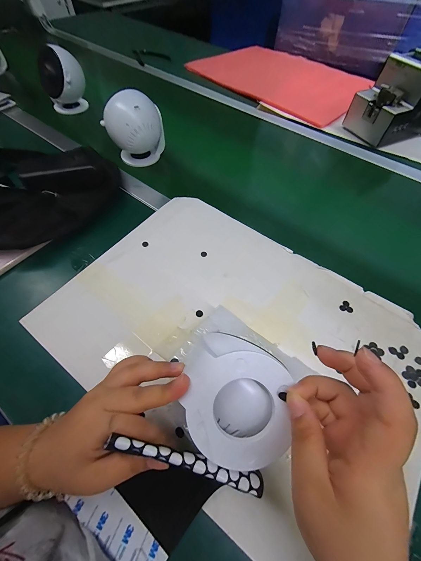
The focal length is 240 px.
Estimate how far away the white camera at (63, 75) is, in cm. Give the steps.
Edge pixels: (56, 44), (68, 115)
Physical size ≈ 17.9 cm
Size in the image = √((68 - 56)² + (115 - 44)²) = 72 px
Depth = focal length · physical size / size in the image = 240 · 17.9 / 72 = 59.7 cm
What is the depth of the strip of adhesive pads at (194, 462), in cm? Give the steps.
Edge pixels: (109, 437), (264, 486)
Physical size ≈ 11.7 cm
Size in the image = √((264 - 109)² + (486 - 437)²) = 163 px
Depth = focal length · physical size / size in the image = 240 · 11.7 / 163 = 17.2 cm
